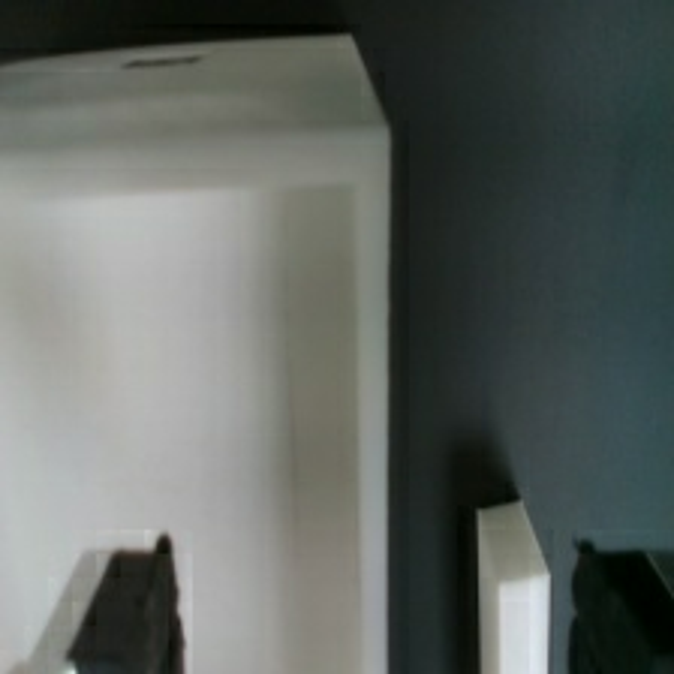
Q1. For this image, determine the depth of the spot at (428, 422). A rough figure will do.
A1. approx. 8 inches

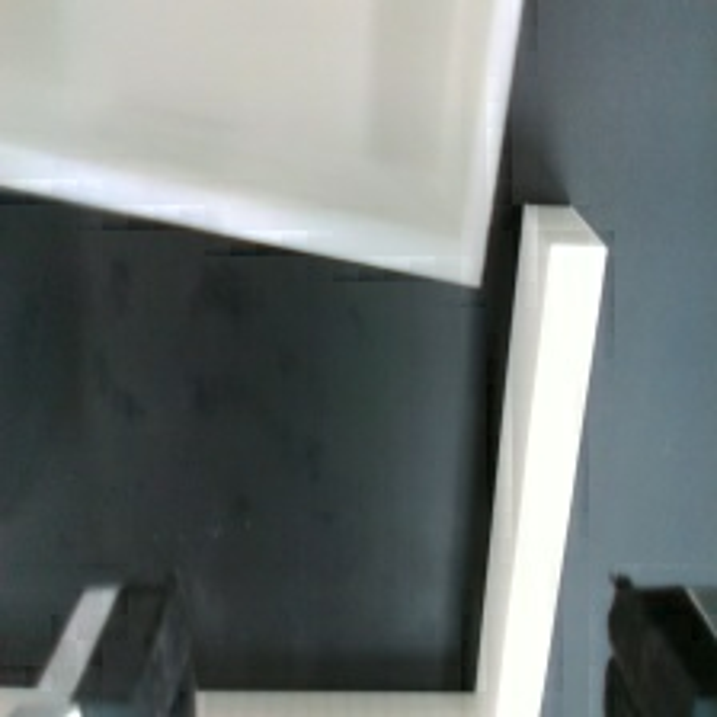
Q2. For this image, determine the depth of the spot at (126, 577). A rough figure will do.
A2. approx. 10 inches

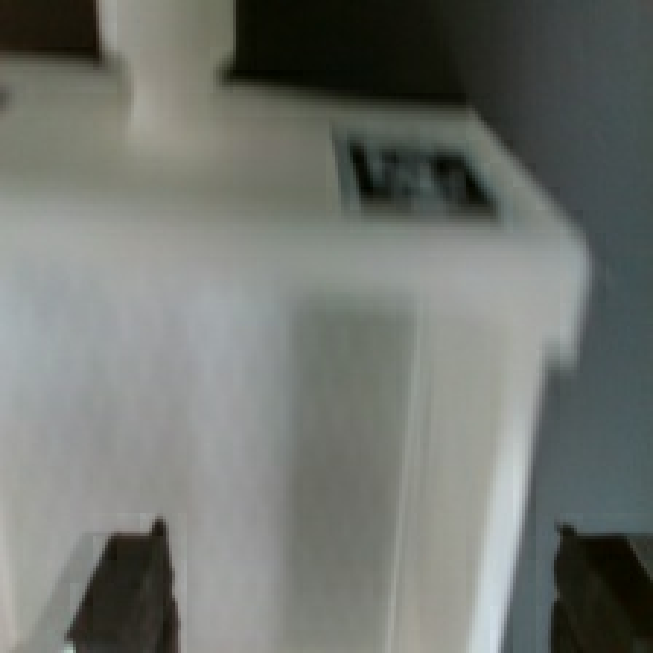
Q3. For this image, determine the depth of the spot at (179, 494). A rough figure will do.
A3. approx. 4 inches

